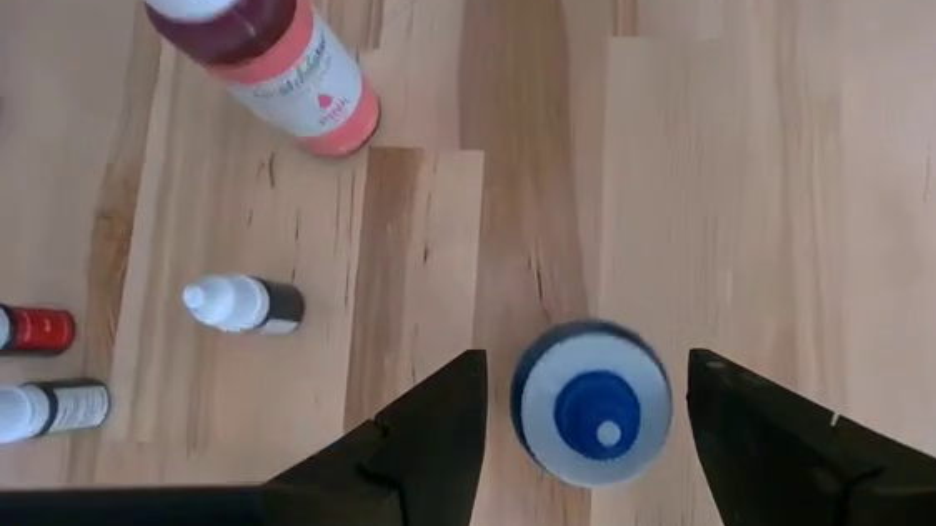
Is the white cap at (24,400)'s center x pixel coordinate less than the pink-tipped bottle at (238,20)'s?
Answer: Yes
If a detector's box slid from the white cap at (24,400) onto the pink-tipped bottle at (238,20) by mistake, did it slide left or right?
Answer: Right
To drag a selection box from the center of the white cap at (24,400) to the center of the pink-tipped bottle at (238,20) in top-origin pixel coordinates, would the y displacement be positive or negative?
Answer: Negative
